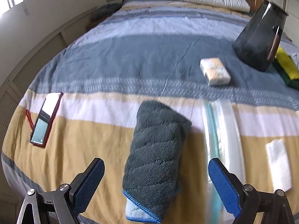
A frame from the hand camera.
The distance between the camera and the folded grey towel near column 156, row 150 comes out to 6.7in.
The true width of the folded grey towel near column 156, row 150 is 2.8in.
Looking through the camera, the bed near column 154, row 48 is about 14.3in away.
